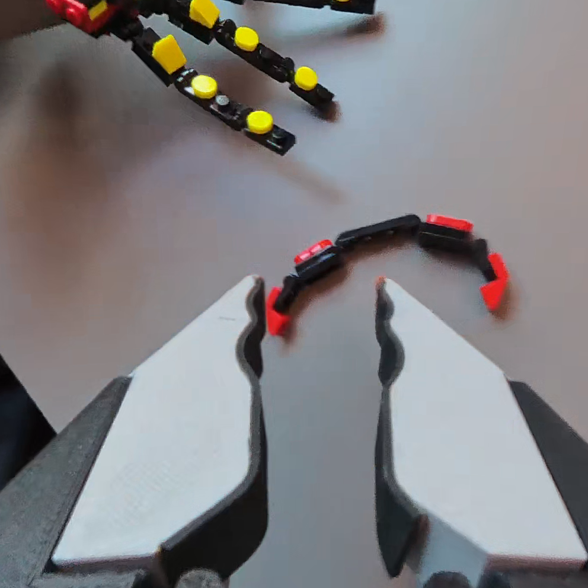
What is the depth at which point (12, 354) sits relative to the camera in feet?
0.79

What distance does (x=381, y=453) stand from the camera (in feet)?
0.25

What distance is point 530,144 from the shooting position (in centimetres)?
15.7

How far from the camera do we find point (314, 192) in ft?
0.61

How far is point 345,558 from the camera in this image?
0.16 meters

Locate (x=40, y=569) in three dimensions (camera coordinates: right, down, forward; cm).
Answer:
(-3.2, 3.6, 6.1)

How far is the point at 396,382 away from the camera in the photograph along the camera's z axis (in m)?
0.09

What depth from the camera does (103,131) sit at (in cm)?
23.3

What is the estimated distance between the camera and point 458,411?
8.3cm

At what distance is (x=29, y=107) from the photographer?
254 mm
